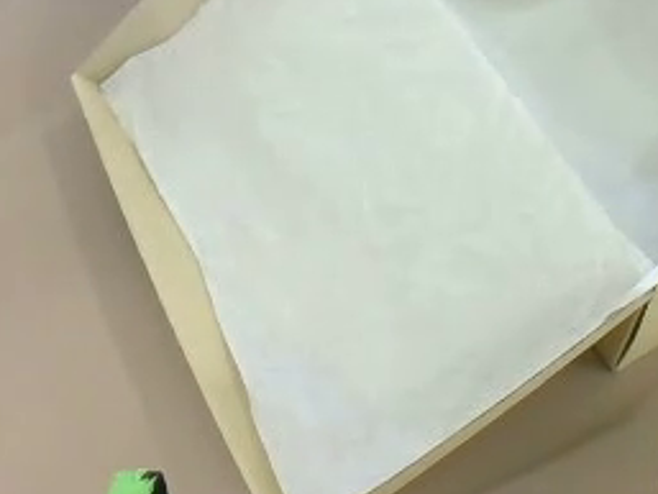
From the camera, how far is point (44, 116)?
Around 25.8 inches.
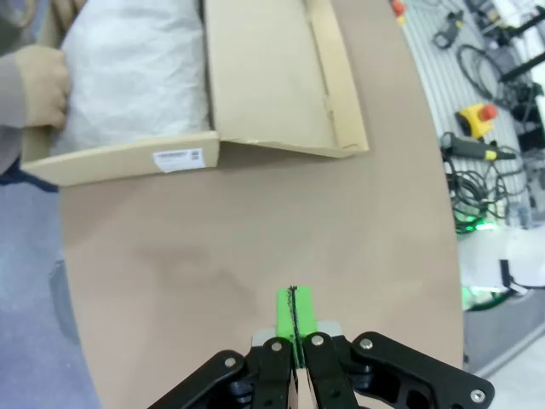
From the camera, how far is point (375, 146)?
Around 17.8 inches.
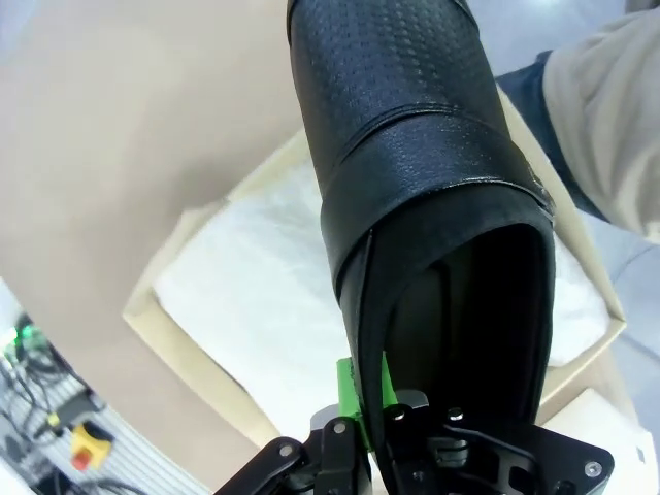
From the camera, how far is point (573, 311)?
Around 11.3 inches.
